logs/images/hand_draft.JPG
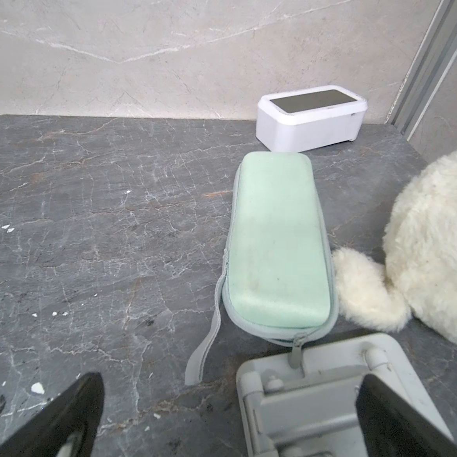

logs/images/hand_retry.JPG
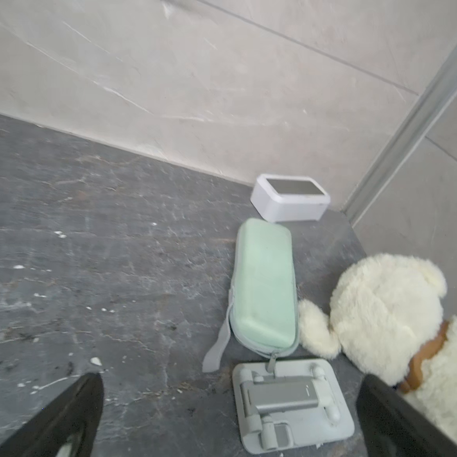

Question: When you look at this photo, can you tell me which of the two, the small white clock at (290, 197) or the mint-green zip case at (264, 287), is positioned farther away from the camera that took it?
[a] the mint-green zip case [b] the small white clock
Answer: b

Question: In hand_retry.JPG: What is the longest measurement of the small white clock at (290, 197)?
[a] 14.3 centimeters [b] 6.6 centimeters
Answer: a

